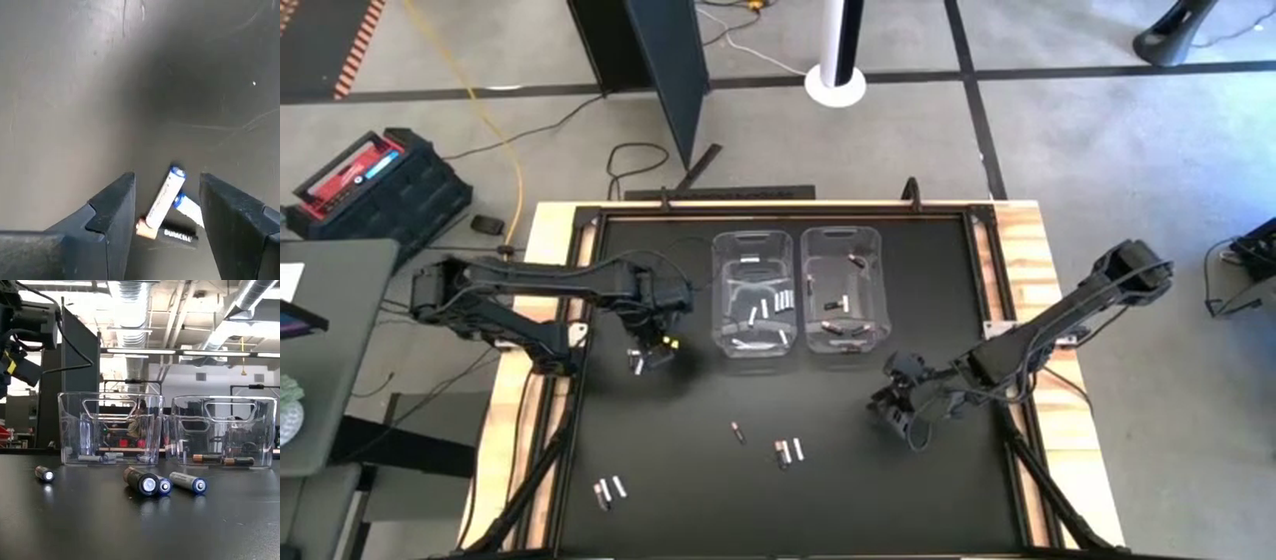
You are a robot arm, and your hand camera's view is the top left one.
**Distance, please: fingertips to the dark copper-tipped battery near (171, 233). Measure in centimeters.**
around 6.9 cm

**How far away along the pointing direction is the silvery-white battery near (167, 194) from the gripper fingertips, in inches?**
around 1.5 in

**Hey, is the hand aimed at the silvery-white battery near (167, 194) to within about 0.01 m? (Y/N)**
N

